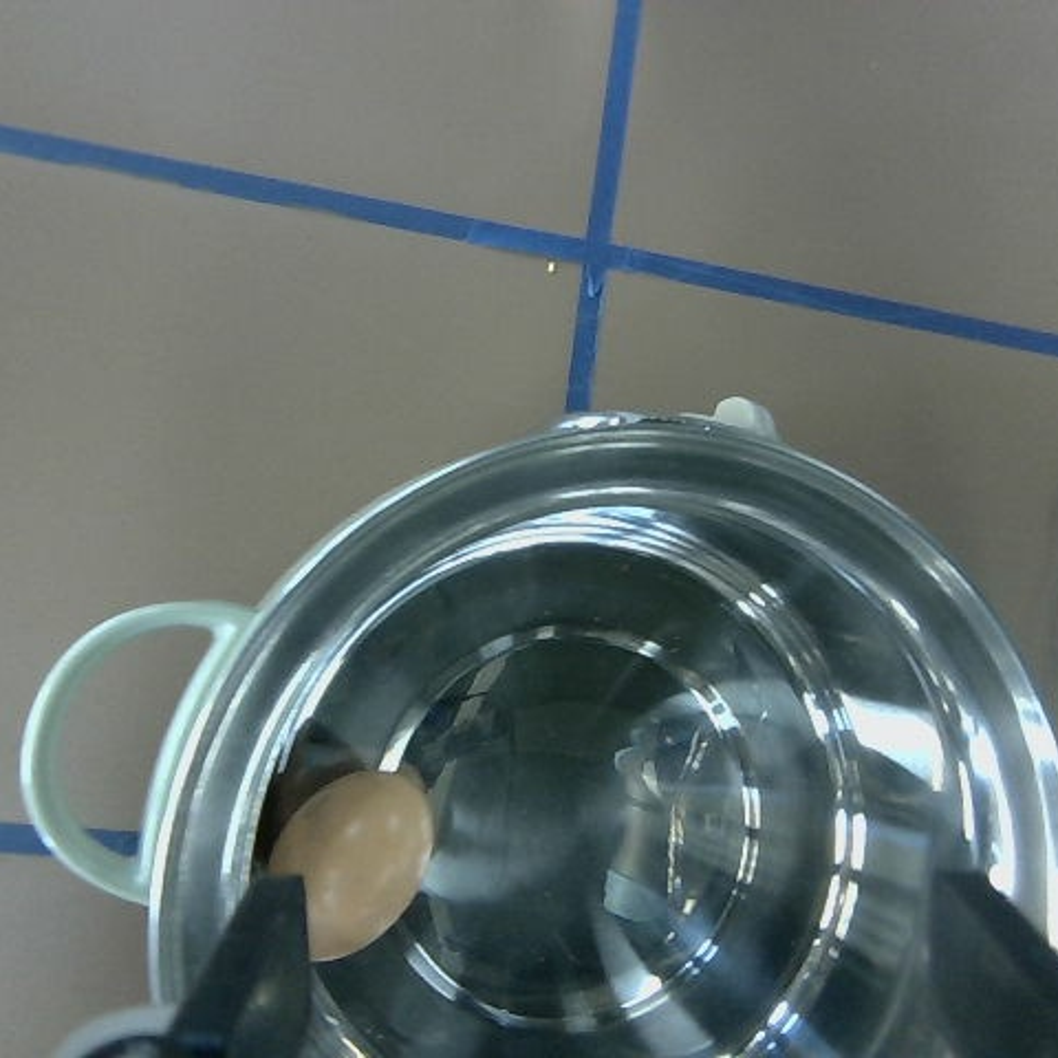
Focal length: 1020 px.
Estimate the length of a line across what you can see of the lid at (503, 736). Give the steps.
Actual span ≈ 22.1 cm
Endpoints: (197, 736), (1050, 736)
Apparent span = 1050 - 197 = 853 px
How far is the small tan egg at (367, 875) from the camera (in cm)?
30.2
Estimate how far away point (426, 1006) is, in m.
0.327
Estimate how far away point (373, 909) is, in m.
0.295
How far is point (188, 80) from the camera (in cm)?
37.2
